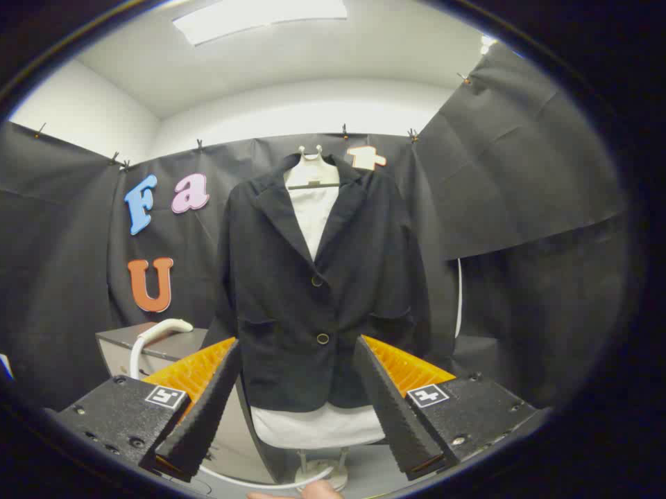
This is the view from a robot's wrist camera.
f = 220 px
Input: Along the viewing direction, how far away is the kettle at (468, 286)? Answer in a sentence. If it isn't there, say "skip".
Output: skip
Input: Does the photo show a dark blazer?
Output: Yes.
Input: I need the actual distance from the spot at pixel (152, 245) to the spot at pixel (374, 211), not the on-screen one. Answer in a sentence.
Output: That's roughly 104.0 cm.
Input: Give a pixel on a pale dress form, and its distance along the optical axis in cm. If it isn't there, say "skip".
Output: (314, 202), 47.7 cm
